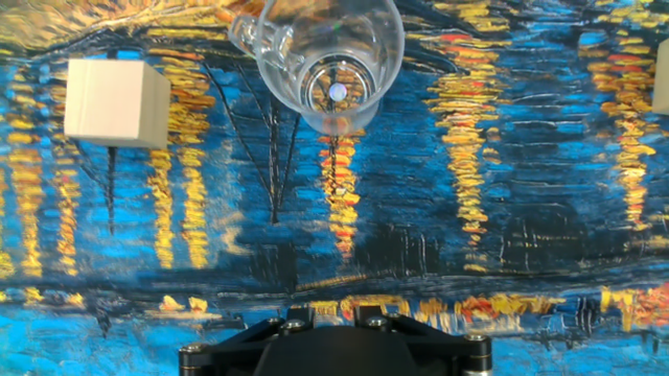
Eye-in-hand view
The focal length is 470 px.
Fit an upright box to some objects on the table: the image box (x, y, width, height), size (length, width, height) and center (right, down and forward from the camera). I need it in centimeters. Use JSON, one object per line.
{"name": "beige wooden cube", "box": [64, 60, 106, 88], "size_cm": [6.3, 6.2, 5.8], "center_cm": [-17.3, -6.4, 39.3]}

